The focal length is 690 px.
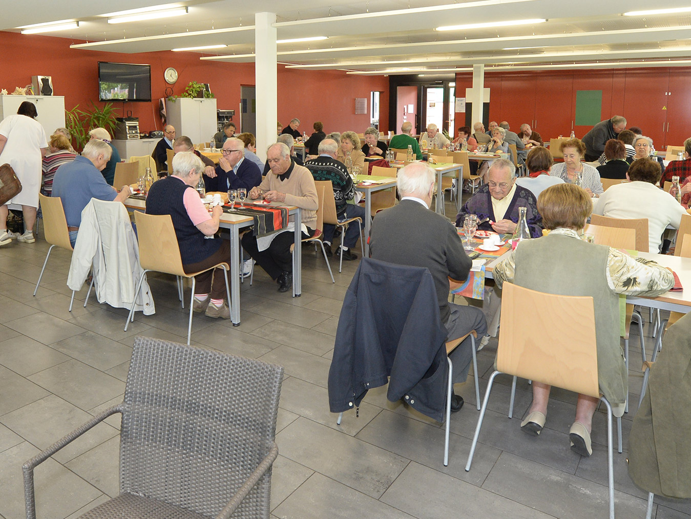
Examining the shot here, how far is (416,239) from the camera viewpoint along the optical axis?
3.03m

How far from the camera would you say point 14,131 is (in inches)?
293

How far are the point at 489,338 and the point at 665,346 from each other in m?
2.34

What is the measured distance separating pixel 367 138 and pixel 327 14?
223cm

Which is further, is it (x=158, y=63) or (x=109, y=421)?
(x=158, y=63)

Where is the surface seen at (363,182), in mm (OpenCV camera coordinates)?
(185, -760, 6846)

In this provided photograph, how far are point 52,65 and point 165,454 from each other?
39.7ft

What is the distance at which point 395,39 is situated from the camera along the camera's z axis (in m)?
12.5

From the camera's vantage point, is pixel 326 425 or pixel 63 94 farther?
pixel 63 94

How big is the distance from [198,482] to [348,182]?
4.52m

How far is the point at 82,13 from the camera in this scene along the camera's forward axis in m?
7.71

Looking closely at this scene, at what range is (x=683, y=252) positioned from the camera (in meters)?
3.74

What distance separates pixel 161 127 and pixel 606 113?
38.0 ft

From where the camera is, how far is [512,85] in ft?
65.0

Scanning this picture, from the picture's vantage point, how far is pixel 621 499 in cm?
266

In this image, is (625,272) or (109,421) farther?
(109,421)

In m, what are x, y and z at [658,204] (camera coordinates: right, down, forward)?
(2.02, -0.35, 4.42)

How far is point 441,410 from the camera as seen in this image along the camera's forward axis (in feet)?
9.82

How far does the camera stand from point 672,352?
6.95 ft

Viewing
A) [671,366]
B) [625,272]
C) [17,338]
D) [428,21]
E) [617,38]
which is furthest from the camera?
[617,38]

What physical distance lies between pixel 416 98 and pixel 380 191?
16.3 meters

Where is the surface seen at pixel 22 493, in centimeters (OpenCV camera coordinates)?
(-127, 92, 274)

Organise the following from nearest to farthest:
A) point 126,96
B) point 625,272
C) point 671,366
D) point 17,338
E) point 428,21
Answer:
point 671,366 → point 625,272 → point 17,338 → point 428,21 → point 126,96
